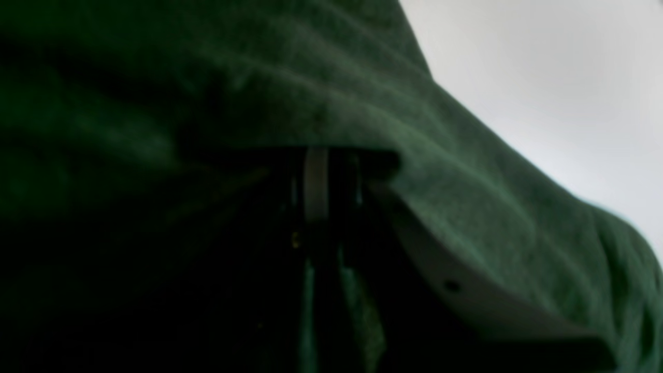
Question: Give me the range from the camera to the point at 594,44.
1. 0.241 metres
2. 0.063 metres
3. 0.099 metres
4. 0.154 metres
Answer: 4

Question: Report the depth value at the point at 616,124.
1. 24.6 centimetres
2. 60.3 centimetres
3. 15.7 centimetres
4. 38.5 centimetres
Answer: 3

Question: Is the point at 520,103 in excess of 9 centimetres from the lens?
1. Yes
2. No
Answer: 1

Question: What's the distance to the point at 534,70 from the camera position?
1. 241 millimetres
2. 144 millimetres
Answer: 2

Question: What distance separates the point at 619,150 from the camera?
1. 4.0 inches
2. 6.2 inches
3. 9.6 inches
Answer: 2

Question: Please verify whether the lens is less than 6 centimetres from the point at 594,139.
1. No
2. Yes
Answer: 1

